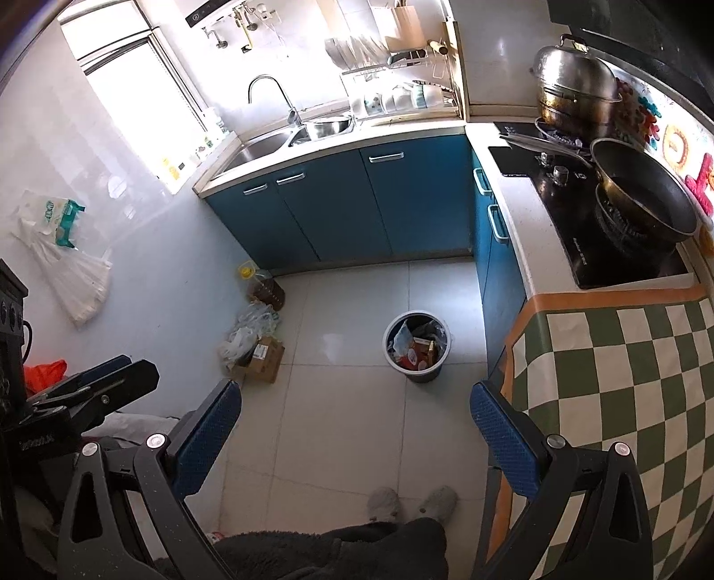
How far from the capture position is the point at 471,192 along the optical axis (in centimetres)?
100.9

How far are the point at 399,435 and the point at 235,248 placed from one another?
1254 mm

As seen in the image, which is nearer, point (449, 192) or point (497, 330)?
point (497, 330)

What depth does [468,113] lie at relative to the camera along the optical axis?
28.87 inches

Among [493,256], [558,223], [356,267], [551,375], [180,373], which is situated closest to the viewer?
[551,375]

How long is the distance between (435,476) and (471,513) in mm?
229

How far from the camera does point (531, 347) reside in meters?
0.388

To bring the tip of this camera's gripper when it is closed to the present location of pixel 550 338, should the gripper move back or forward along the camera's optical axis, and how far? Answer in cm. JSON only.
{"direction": "forward", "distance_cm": 22.0}

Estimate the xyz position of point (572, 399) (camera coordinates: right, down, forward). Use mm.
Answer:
(316, 140, 290)

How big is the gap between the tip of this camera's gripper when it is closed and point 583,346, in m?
0.406

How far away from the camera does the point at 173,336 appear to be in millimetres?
966

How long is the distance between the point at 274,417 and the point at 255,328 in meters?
0.451

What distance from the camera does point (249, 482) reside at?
3.504ft

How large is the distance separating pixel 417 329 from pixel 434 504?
695 millimetres

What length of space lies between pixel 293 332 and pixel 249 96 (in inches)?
51.21

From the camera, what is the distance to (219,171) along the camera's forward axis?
1215 mm

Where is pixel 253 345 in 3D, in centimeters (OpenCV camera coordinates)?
(-49.2, 20.2, 125.7)

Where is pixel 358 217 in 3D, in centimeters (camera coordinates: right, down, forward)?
(1.5, -39.4, 122.5)

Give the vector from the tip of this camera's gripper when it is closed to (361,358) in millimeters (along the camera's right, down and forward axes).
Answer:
(29, 216, 1137)

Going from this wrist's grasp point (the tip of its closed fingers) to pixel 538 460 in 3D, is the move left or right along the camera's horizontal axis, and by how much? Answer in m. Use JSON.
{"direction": "right", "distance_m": 0.054}

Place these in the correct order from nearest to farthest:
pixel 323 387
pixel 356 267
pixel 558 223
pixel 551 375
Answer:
1. pixel 551 375
2. pixel 558 223
3. pixel 323 387
4. pixel 356 267

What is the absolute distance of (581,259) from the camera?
0.389 m

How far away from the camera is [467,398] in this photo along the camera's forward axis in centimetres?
102.5

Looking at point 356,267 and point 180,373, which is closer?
point 180,373

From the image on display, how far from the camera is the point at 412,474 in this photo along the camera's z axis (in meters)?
0.929

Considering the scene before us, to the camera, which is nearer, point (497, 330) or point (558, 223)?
point (558, 223)

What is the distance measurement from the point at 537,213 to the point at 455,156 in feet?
1.760
